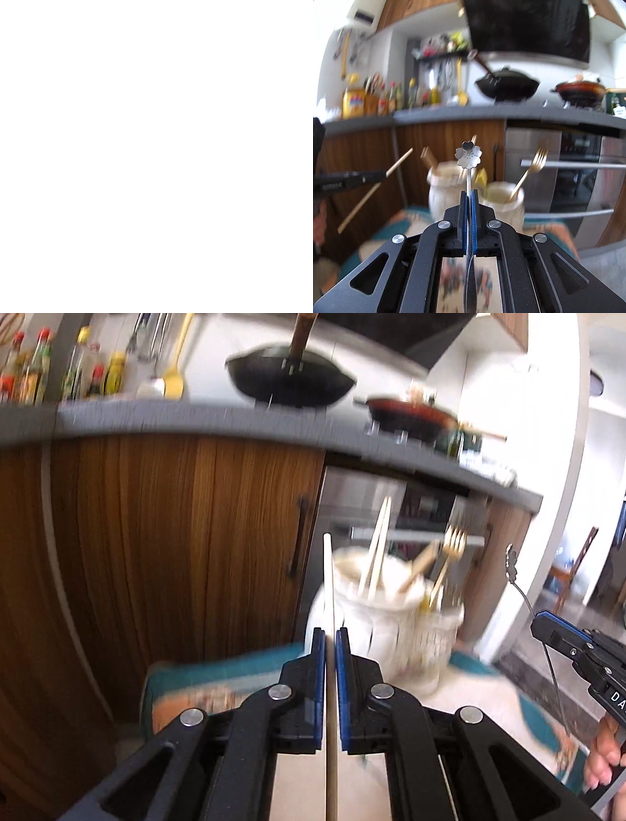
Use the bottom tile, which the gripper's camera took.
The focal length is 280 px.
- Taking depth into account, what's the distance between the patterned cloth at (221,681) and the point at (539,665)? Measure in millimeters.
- 1774 mm
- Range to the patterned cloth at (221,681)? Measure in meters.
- 0.267 m
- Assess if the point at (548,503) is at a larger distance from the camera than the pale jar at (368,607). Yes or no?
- Yes
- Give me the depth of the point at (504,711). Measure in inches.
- 10.7 in
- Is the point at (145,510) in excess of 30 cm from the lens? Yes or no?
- Yes
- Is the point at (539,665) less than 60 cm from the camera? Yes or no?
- No
